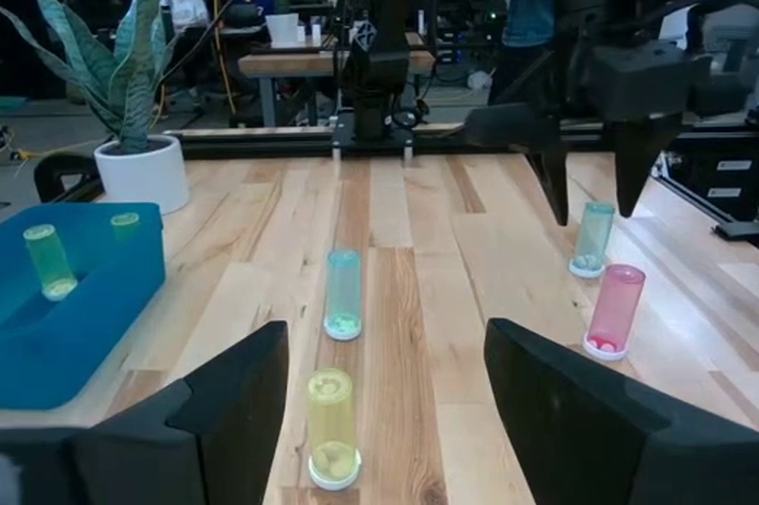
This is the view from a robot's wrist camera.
Input: Of the right or left border of the picture, which does the pink bottle near <622, 283> sit away from?
A: left
B: right
Output: A
Input: For the slowest grab of the pink bottle near <622, 283>, should the gripper parked at the right or left edge of the picture be used?
A: right
B: left
Output: B
